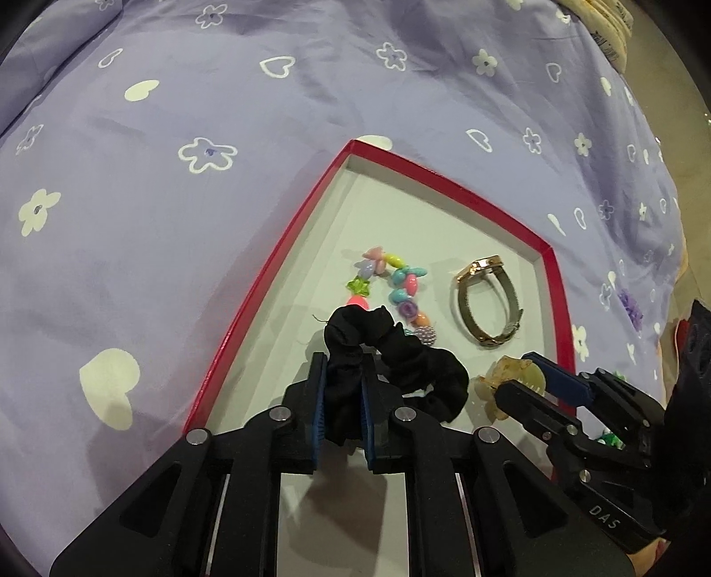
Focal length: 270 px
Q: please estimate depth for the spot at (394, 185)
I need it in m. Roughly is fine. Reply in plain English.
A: From the viewpoint of this photo, the spot at (394, 185) is 0.21m away.
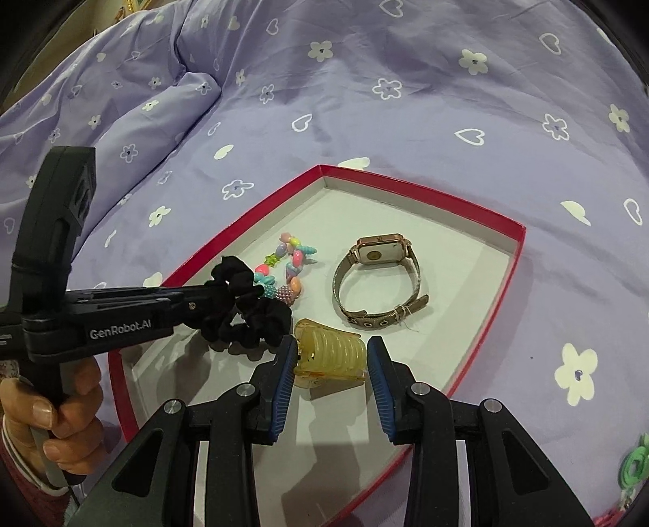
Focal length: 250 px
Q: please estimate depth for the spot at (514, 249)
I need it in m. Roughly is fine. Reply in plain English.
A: From the viewpoint of this photo, the spot at (514, 249) is 0.14m away.
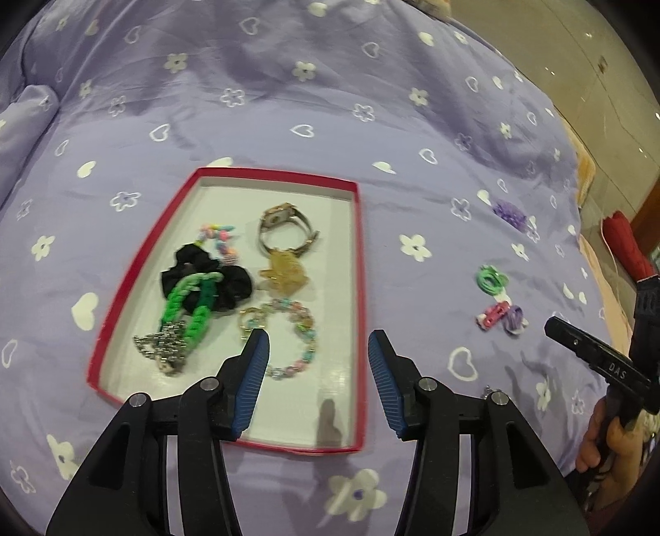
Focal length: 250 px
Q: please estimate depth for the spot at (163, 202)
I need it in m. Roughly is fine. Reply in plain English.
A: From the viewpoint of this photo, the spot at (163, 202) is 0.26m away.
